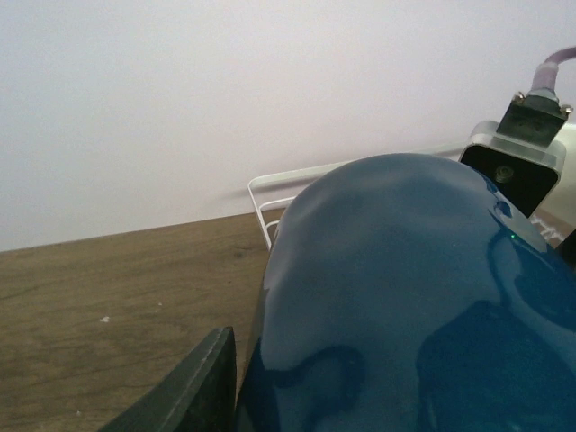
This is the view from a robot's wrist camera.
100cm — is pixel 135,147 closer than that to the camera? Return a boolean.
true
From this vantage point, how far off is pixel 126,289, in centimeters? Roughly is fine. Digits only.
45
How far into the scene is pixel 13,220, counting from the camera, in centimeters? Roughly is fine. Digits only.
49
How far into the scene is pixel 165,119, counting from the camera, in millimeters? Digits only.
445
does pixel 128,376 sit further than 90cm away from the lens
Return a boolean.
false
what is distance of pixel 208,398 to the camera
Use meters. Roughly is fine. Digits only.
0.07
